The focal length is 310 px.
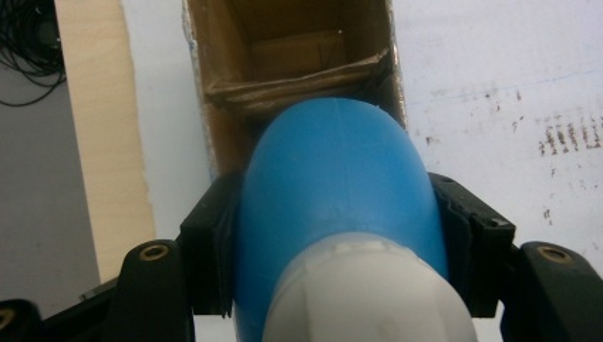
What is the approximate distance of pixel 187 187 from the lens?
34.0cm

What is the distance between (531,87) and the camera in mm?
318

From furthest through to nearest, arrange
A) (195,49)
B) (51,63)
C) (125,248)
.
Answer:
(51,63), (125,248), (195,49)

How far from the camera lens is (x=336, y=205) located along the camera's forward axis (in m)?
0.074

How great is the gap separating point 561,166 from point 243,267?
14.65 inches

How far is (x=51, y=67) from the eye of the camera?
105.8 centimetres

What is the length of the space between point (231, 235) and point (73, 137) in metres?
1.252

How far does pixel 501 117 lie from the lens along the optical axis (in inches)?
12.56

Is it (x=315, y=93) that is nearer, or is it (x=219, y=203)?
(x=219, y=203)

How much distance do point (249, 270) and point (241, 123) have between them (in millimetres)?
157

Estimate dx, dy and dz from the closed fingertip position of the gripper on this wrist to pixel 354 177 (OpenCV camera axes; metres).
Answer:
(0.004, -0.006, -0.035)

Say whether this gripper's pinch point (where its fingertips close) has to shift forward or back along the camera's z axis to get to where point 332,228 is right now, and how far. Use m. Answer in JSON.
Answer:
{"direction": "back", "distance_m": 0.042}

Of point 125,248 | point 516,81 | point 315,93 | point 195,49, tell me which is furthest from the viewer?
point 125,248

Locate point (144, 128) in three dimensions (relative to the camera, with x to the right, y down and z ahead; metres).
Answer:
(-0.176, -0.047, 0.344)

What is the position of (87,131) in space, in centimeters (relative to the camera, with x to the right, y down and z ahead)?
(-25.2, -4.6, 36.0)

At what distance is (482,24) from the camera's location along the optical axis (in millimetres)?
319

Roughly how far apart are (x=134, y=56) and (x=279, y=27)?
6.72 inches

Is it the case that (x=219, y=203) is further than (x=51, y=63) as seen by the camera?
No

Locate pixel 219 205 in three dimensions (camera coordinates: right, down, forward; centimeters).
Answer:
(-2.2, 0.9, 8.3)

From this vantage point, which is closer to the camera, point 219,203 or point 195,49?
point 219,203

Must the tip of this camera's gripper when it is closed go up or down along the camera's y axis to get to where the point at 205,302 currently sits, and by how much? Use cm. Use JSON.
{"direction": "down", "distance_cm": 2.5}

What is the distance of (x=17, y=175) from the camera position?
107.1cm

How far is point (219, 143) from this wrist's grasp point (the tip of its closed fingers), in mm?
87

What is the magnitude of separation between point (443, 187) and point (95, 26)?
42.1 cm

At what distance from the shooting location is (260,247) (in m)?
0.076

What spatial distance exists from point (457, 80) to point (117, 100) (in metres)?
0.377

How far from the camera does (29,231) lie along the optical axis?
1.070 metres
